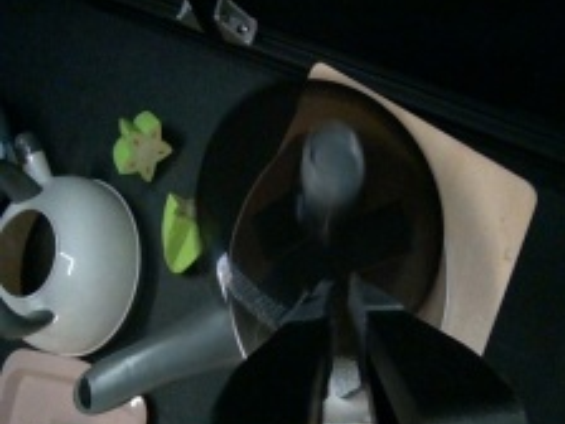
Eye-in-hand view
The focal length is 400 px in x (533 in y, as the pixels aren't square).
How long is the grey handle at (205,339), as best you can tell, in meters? Around 0.086 m long.
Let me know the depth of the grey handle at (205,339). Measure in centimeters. 21.4 cm.
